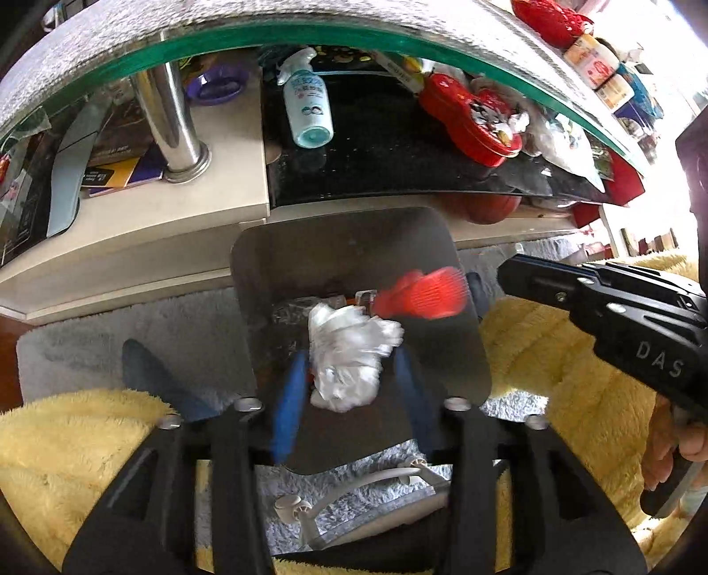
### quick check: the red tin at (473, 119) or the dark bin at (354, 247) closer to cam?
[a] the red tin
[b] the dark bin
[b] the dark bin

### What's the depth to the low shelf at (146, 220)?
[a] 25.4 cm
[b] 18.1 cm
[b] 18.1 cm

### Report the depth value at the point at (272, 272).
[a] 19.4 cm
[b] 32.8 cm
[a] 19.4 cm

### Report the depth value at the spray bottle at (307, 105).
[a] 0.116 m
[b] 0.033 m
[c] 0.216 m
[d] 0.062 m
[c] 0.216 m

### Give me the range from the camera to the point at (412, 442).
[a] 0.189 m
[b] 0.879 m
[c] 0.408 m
[c] 0.408 m

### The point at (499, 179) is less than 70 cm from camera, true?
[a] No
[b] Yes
[b] Yes

